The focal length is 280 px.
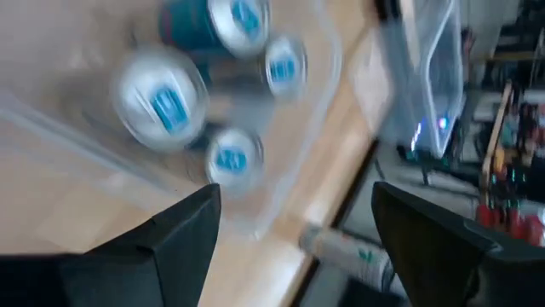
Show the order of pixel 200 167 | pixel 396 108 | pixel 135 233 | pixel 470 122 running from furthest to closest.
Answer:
pixel 470 122, pixel 396 108, pixel 200 167, pixel 135 233

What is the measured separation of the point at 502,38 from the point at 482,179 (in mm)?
1900

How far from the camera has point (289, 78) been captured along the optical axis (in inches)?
8.43

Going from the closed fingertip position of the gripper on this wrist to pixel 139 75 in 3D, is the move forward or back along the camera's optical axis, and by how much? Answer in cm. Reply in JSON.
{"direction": "forward", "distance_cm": 3.1}

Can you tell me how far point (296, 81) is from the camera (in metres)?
0.22

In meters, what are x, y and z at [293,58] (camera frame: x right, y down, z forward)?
(0.017, -0.072, 0.212)

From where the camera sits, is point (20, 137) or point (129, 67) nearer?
point (129, 67)

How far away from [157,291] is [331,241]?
443mm

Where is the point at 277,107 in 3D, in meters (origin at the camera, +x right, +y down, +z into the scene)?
(0.009, -0.066, 0.410)

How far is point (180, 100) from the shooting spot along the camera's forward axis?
6.01 inches

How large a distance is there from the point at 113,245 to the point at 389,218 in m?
0.09

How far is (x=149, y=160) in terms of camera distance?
285mm

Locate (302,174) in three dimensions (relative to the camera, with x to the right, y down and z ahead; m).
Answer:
(0.055, 0.038, 0.482)

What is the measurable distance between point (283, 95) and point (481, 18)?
4104 mm

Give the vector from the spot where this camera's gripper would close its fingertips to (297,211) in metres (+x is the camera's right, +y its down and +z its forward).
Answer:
(0.036, 0.084, 0.377)

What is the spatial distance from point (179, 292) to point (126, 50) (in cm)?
24.7

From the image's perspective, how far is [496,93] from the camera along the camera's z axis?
3222 millimetres

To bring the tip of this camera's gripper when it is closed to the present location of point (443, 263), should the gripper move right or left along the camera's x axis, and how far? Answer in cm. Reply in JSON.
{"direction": "right", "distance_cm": 3.4}

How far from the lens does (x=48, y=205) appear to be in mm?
229

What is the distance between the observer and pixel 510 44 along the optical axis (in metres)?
3.36

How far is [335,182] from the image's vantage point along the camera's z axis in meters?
0.57

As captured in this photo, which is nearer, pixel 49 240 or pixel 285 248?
pixel 49 240

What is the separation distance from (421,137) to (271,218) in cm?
35.2

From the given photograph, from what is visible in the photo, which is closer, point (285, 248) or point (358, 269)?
point (358, 269)

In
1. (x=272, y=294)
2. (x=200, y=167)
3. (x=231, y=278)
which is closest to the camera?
(x=200, y=167)

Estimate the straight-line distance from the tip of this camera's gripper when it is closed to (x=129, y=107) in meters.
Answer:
0.10

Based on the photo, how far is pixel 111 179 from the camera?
261 millimetres
